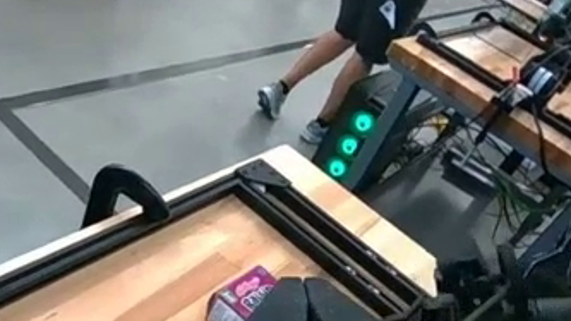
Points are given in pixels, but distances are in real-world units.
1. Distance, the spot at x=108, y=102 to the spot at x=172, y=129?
0.30 m
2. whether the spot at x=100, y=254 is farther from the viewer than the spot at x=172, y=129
no
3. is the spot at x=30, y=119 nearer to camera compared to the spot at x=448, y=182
yes
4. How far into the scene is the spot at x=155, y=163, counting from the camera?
2.17 m
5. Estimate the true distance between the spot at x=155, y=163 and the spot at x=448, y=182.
1.45 m
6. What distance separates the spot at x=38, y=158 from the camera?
1.94 m
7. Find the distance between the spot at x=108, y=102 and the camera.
2.40 m
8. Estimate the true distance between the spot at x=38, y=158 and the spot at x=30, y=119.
0.23 m
